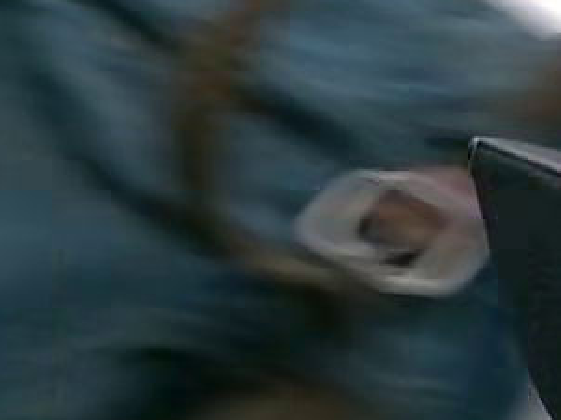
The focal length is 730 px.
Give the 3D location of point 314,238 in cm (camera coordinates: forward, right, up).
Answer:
(24.6, 1.0, -0.9)

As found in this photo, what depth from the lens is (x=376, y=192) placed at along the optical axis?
0.263 meters

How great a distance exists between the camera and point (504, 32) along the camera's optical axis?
372 millimetres

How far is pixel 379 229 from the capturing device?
0.252 meters

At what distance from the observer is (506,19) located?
388mm

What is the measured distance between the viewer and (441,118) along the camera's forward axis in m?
0.313

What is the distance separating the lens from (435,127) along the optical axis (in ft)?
1.006

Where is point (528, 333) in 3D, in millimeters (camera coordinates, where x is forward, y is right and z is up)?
(94, 29, -15)

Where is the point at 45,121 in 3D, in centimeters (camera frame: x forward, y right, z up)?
(26.4, -8.8, 3.3)

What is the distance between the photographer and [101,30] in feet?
0.965

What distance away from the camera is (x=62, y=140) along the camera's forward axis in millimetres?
260

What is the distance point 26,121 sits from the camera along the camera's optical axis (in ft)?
0.862

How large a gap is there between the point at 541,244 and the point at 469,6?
1.056 feet
